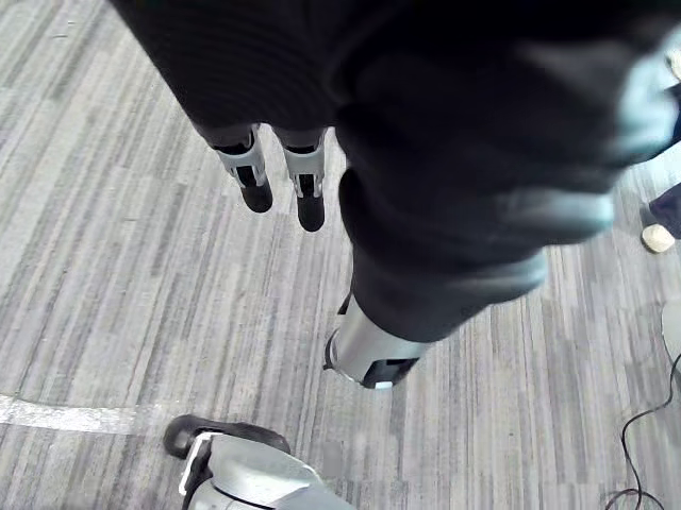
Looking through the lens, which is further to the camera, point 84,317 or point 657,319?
point 657,319

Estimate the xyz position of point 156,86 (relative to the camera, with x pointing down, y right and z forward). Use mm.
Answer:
(-363, -389, 649)

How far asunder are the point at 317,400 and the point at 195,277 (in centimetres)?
31.4

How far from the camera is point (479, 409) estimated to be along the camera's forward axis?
0.726 m

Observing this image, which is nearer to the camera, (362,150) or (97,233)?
(362,150)

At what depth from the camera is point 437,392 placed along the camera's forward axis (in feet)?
2.284

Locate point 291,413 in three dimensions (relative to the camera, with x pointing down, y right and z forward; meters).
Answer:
(0.262, -0.105, 0.575)

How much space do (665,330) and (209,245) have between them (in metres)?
1.388

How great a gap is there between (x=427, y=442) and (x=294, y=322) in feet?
1.209

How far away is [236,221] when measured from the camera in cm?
62.6

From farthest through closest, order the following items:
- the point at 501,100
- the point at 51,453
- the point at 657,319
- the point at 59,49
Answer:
1. the point at 657,319
2. the point at 59,49
3. the point at 51,453
4. the point at 501,100

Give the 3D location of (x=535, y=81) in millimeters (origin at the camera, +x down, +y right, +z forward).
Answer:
(-28, 28, 48)

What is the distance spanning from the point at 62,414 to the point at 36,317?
152 millimetres

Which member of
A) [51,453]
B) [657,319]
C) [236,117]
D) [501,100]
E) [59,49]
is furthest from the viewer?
[657,319]

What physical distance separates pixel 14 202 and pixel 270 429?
0.567m

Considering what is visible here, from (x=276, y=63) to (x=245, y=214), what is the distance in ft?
1.953

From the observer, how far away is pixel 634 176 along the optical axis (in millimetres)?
1172

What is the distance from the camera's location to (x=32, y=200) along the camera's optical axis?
531 millimetres

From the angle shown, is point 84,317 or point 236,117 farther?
point 84,317

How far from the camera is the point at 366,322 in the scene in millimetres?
173

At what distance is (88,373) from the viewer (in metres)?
0.492

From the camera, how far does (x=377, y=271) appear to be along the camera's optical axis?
9.3cm

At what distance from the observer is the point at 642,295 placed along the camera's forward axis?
3.424 ft
